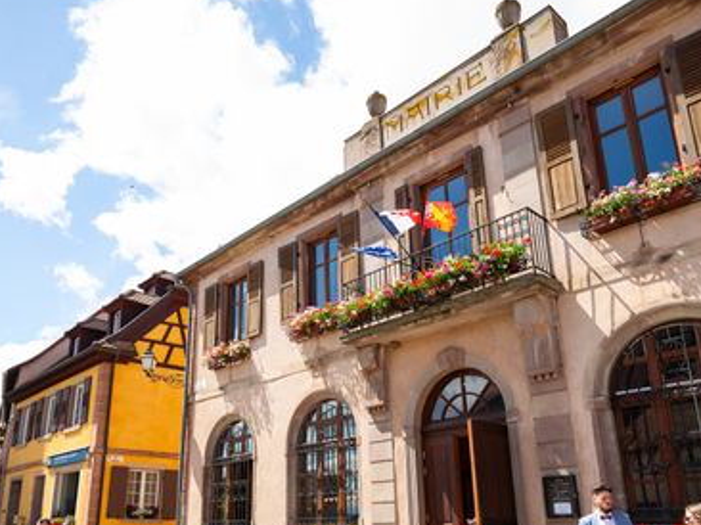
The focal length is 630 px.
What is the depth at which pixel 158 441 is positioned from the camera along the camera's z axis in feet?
61.1

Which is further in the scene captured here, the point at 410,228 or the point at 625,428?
the point at 410,228

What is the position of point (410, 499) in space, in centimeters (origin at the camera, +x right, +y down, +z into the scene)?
(90, 355, 916)

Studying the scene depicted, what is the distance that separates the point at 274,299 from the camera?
1270 cm

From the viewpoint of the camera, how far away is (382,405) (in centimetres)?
989

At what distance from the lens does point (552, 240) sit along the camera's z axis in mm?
9021

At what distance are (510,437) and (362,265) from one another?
419 cm

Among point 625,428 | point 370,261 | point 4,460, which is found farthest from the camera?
point 4,460

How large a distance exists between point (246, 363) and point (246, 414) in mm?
1080

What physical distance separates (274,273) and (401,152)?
361 cm

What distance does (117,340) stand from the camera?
1836 centimetres

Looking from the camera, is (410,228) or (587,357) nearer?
(587,357)

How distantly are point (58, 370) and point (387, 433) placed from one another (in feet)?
49.6

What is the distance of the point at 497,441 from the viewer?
27.2 feet

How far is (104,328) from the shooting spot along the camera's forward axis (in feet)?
68.9

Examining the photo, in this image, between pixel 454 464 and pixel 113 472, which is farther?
pixel 113 472

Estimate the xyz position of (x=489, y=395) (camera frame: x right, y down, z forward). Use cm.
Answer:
(199, 195, 915)

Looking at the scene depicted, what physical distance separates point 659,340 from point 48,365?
2209 cm

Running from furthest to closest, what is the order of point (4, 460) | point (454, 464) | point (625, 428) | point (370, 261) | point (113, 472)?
point (4, 460)
point (113, 472)
point (370, 261)
point (454, 464)
point (625, 428)

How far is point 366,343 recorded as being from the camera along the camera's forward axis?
1026 centimetres

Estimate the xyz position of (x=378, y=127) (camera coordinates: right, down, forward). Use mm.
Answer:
(519, -2699, 13373)

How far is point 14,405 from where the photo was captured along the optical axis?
2466 cm
